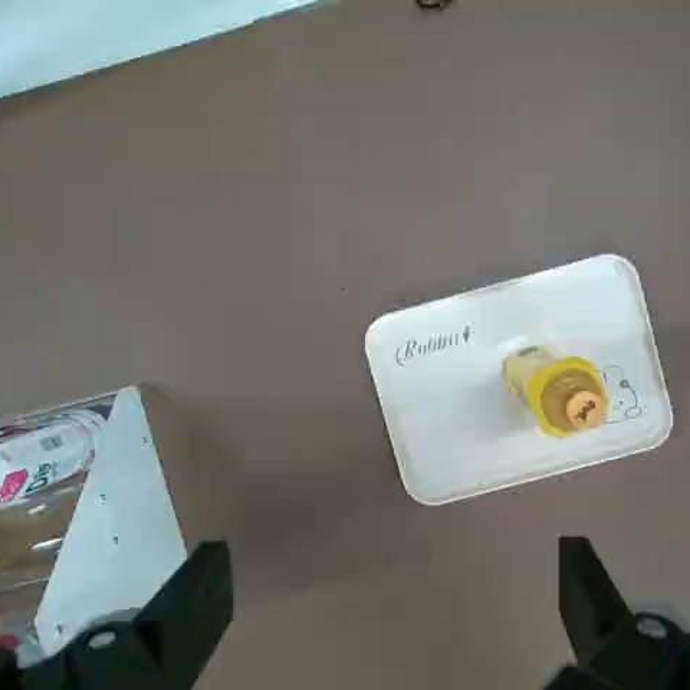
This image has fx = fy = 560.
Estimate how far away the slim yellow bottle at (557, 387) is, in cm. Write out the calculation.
Real size ~ 6.1 cm
Edges: (530, 409), (591, 362)
Apparent size = sqrt((591 - 530)**2 + (409 - 362)**2) = 77 px
Distance = focal length * real size / apparent size = 560 * 6.1 / 77 = 44.4 cm
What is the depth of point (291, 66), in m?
0.603
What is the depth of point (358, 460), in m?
0.631
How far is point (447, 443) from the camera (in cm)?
62.4
